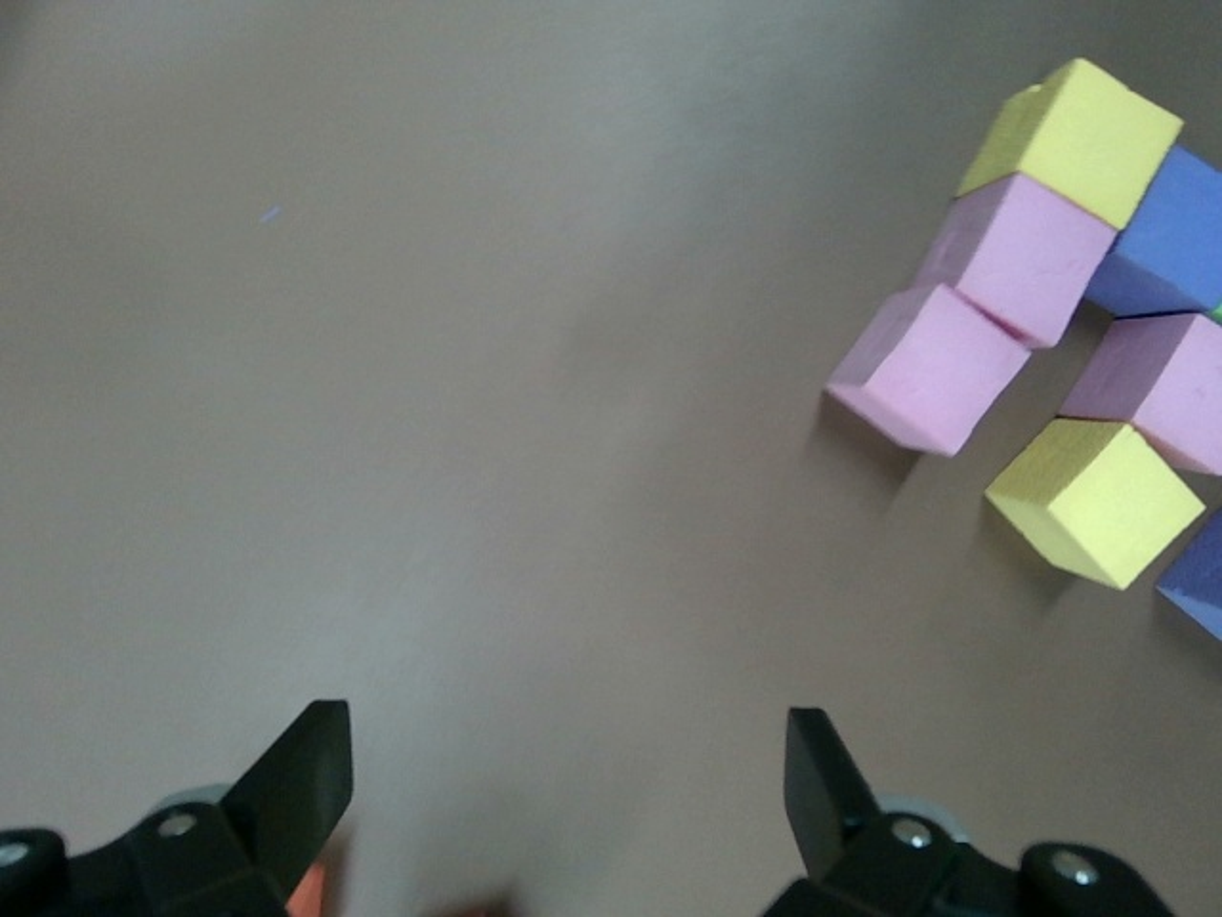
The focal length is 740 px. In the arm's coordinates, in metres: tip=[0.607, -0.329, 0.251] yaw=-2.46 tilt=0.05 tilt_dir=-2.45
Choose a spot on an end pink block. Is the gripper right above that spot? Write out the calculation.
End pink block: pixel (1152, 377)
Spot straight below the gripper: (577, 537)
Gap right in the picture ≈ 0.294 m
Gap up in the picture ≈ 0.082 m
Picture right, in the arm's axes = (cos(yaw), sin(yaw)) = (cos(-2.46), sin(-2.46)) = (-0.777, -0.630)
Picture up, in the arm's axes = (-sin(yaw), cos(yaw)) = (0.630, -0.777)
Move = gap right · picture right + gap up · picture up = 0.294 · (-0.777, -0.630) + 0.082 · (0.630, -0.777) = (-0.177, -0.249) m
New position = tip + move = (0.607, -0.329) + (-0.177, -0.249) = (0.430, -0.578) m
Length of the move = √((-0.177)² + (-0.249)²) = 0.305 m
Lined up (within 0.02 m)? 0.305 ≥ 0.02, so no
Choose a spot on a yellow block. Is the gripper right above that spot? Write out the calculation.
Yellow block: pixel (1089, 491)
Spot straight below the gripper: (577, 537)
Gap right in the picture ≈ 0.261 m
Gap up in the picture ≈ 0.025 m
Picture right, in the arm's axes = (cos(yaw), sin(yaw)) = (cos(-2.46), sin(-2.46)) = (-0.777, -0.630)
Picture up, in the arm's axes = (-sin(yaw), cos(yaw)) = (0.630, -0.777)
Move = gap right · picture right + gap up · picture up = 0.261 · (-0.777, -0.630) + 0.025 · (0.630, -0.777) = (-0.187, -0.184) m
New position = tip + move = (0.607, -0.329) + (-0.187, -0.184) = (0.420, -0.513) m
Length of the move = √((-0.187)² + (-0.184)²) = 0.262 m
Lined up (within 0.02 m)? 0.262 ≥ 0.02, so no
